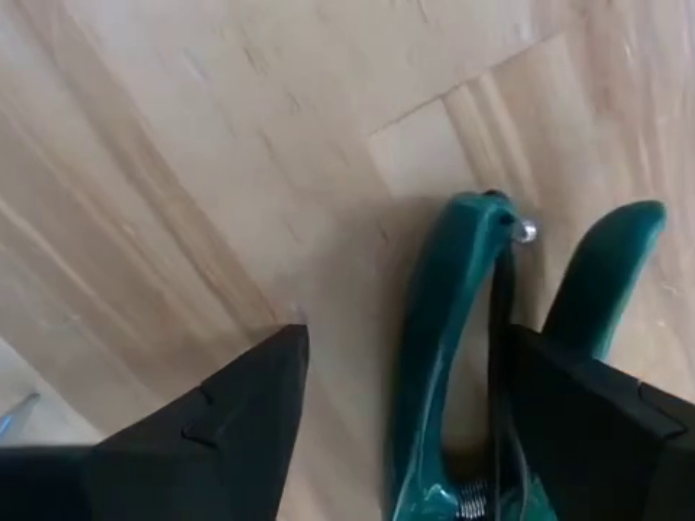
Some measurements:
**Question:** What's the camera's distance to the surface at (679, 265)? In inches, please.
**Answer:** Close to 4.1 inches.

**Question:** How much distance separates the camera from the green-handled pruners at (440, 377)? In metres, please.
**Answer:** About 0.099 metres from the camera.

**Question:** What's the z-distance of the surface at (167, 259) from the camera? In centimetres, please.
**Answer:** The camera is 9.2 centimetres from the surface at (167, 259).

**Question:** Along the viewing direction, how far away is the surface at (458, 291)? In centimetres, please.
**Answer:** 9.0 centimetres or so.

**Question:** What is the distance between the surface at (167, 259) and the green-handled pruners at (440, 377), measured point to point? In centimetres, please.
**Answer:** About 6.1 centimetres.

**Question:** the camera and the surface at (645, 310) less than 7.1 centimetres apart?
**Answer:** nope

